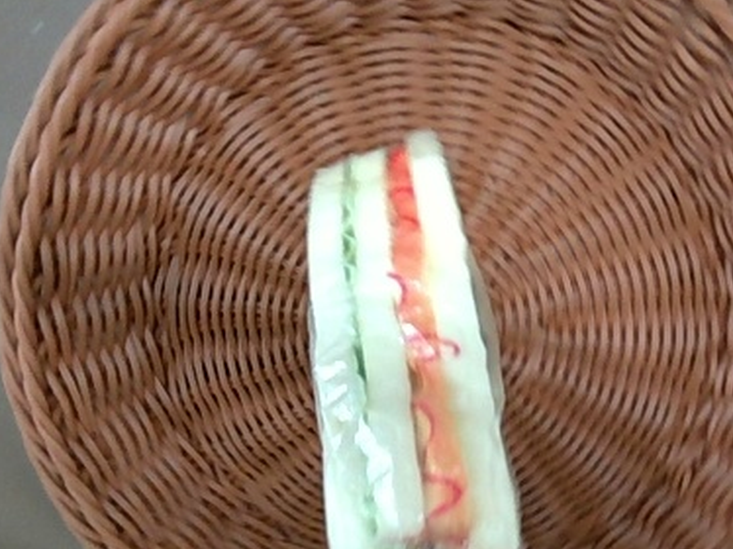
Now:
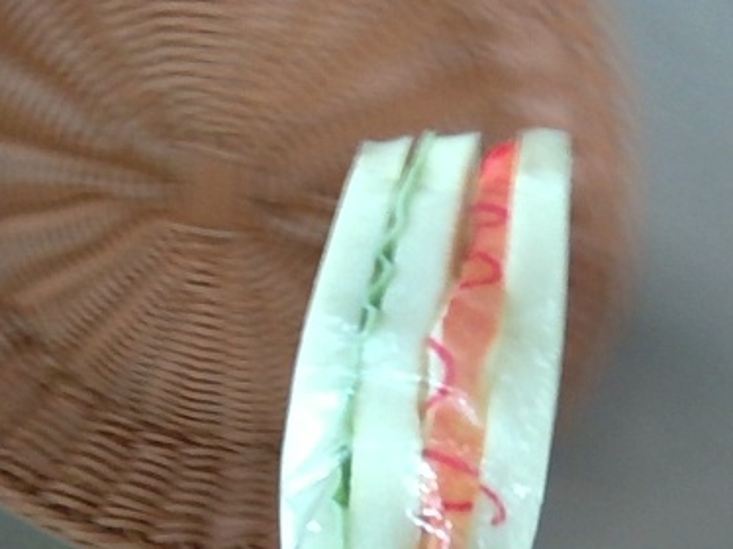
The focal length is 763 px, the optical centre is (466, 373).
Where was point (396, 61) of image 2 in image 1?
[610, 206]
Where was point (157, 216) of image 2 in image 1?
hidden
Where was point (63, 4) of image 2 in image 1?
[285, 141]
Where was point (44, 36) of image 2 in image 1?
[261, 170]
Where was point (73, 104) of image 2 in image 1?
[280, 235]
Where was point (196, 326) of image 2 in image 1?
hidden
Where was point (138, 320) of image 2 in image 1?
hidden
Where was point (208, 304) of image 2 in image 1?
hidden
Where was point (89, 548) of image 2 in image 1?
out of view
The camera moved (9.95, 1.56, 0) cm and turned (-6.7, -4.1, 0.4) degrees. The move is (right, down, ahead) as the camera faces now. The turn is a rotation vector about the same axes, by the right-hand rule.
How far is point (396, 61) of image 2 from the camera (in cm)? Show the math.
Same point in image 1: (610, 206)
Lens distortion: small
With the camera's turn undone = (610, 206) rotated by (6.7, 4.1, -0.4) degrees = (672, 105)
Shift in x = 672 - 396 = 276 px
Pixels from centre = 672 - 466 = 206 px
Depth = (focal length · move right - pixels from centre · move ahead) / shift = (763 · 9.95 - 206 · 0) / 276 = (7591.85 - 0) / 276 = 7591.85 / 276 = 27.5 cm
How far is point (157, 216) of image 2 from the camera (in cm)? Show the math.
Same point in image 1: hidden, so can't triangulate
Depth by eye ≈ 30.3 cm
